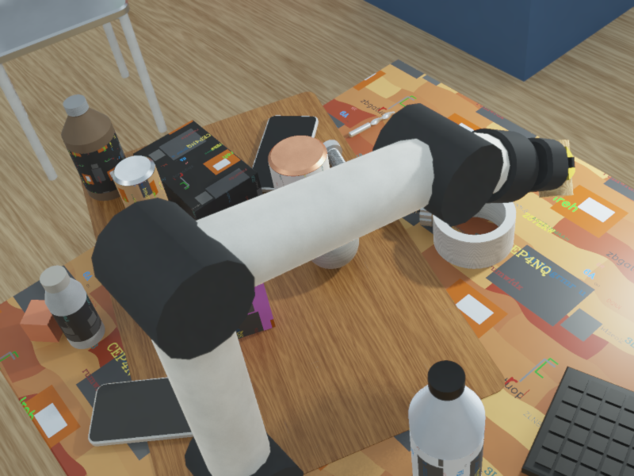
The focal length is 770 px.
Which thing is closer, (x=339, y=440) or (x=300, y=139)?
(x=339, y=440)

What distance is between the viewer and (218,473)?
638mm

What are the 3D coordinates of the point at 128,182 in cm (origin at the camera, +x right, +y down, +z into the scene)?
(-22.5, -6.7, 92.4)

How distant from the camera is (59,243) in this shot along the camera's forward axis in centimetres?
224.2

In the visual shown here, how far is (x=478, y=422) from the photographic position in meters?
0.644

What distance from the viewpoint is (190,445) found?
67.8cm

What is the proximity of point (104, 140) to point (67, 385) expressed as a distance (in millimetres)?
335

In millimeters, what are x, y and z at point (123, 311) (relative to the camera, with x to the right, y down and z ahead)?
(-242, 91, 963)

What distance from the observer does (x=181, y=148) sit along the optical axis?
1.065 meters

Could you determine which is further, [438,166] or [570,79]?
[570,79]

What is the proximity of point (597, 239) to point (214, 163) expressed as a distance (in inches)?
19.70

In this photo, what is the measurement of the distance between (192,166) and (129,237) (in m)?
0.571

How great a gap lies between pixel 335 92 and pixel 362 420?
186.9cm

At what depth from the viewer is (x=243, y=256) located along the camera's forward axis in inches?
19.48

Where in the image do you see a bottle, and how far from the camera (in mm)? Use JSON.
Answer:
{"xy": [92, 147], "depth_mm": 1037}

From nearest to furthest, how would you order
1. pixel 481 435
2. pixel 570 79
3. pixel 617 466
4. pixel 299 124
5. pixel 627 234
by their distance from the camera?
pixel 481 435 < pixel 617 466 < pixel 627 234 < pixel 299 124 < pixel 570 79

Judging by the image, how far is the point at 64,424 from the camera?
86.4 centimetres

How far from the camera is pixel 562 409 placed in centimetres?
78.2
